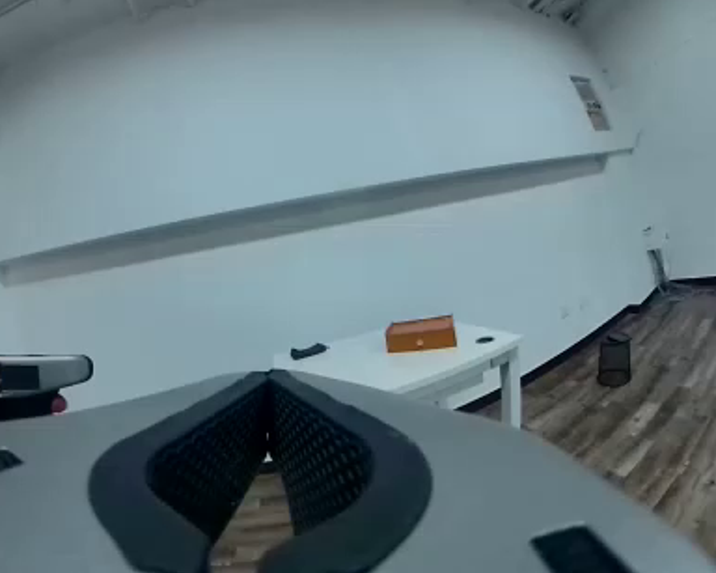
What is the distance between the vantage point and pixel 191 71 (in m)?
1.106

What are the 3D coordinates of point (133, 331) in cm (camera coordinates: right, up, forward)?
(-117.5, -29.6, 121.8)

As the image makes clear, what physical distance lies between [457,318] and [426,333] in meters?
0.856

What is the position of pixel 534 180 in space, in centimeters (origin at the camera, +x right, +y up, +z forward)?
(137.3, 73.2, 200.3)

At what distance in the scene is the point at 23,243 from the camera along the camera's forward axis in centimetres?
84.9

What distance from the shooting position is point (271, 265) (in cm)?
143.9

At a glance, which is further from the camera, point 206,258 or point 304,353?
point 206,258

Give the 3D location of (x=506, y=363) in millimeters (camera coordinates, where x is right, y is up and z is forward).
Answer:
(503, -263, 967)

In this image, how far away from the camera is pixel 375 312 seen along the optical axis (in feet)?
5.351

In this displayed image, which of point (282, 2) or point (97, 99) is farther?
point (282, 2)

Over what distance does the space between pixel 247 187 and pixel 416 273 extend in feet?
3.502

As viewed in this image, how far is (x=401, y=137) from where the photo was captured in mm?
1491

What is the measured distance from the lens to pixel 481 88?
5.530 feet

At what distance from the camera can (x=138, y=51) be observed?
3.219 feet

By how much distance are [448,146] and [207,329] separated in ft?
5.641

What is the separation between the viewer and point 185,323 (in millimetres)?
1311

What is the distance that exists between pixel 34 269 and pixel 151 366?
3.201ft

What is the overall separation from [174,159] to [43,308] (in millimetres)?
1234

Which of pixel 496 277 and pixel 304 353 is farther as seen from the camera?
pixel 496 277

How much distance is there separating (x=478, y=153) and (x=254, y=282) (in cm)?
154.2

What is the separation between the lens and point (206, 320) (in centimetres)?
134.6
